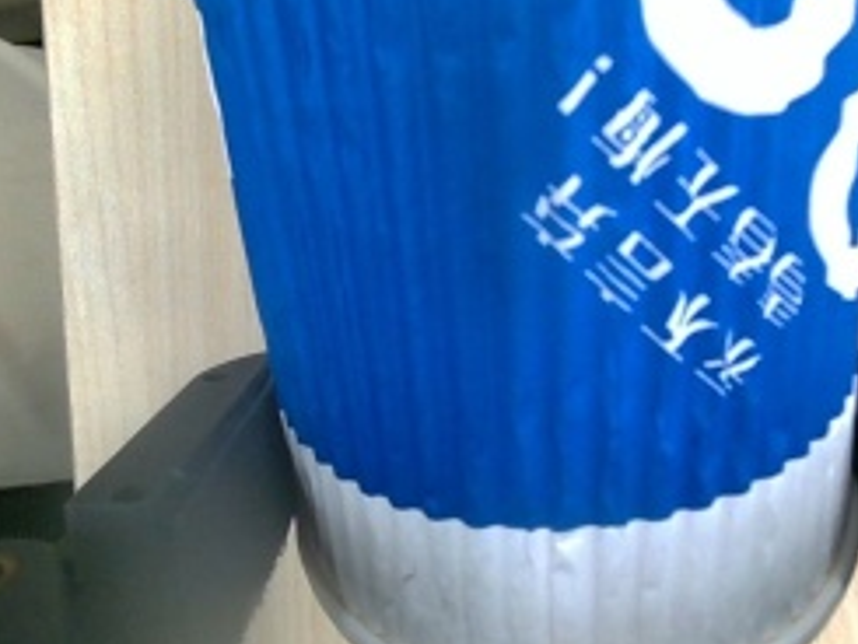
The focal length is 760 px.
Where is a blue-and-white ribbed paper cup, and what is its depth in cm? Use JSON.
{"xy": [551, 117], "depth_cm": 5.0}
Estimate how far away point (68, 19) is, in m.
0.185
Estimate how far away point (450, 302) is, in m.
0.057
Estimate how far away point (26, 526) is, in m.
0.319
